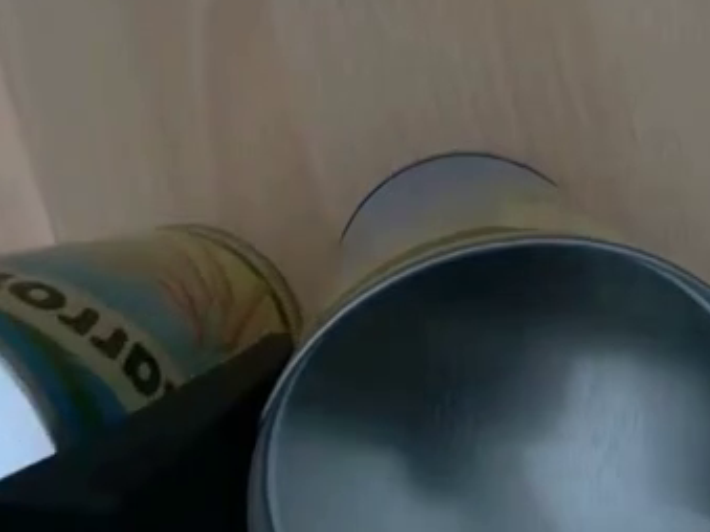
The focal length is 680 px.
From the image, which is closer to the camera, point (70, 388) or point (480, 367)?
point (480, 367)

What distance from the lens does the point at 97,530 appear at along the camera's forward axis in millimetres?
57

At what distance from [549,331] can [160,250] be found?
4.08 inches

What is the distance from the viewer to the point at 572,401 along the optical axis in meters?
0.08

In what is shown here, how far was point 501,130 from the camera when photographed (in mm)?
170

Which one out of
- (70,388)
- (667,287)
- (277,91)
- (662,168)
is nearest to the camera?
(667,287)

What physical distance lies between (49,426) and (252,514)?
34 mm

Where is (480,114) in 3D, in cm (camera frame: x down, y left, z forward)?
(-3.9, -3.2, 17.0)

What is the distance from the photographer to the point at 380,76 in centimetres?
17.6

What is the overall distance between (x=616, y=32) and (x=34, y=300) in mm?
138

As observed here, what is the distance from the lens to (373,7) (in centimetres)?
17.4

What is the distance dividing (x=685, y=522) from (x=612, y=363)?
0.072 ft

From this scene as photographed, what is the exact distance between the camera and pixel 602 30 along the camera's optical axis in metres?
0.16

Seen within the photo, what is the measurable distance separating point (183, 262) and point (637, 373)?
106mm

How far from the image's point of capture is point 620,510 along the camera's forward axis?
8.1cm

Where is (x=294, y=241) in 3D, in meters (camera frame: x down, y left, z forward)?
(-0.006, 0.015, 0.186)

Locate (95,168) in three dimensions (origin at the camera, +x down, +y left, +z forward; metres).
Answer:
(-0.027, 0.070, 0.199)

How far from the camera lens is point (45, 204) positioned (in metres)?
0.20

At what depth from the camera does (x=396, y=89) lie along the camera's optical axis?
175 mm

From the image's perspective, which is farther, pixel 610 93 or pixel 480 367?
pixel 610 93

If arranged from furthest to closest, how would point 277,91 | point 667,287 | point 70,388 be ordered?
point 277,91 → point 70,388 → point 667,287

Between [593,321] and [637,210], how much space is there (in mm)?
97

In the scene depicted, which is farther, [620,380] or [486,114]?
[486,114]
